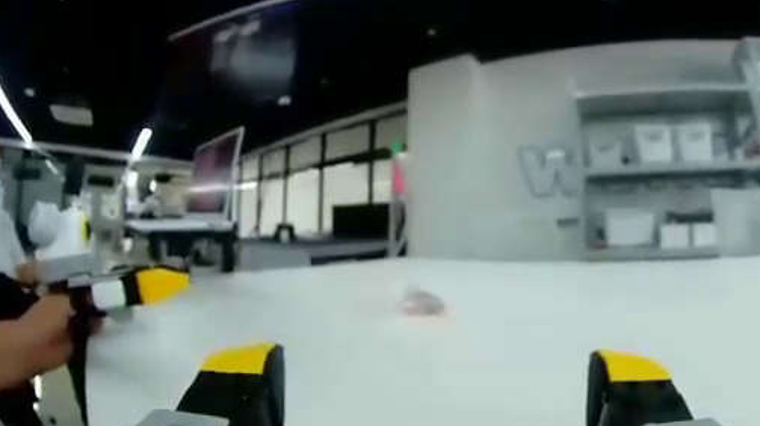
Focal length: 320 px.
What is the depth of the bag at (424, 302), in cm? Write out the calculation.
Actual span: about 6.4 cm
Opposite edges: (401, 302), (443, 302)
Apparent span = 443 - 401 = 42 px
Distance from the camera = focal length * actual span / apparent span = 320 * 6.4 / 42 = 48.8 cm
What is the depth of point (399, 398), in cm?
21.4
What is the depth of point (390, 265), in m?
1.169
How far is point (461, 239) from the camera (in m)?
2.890
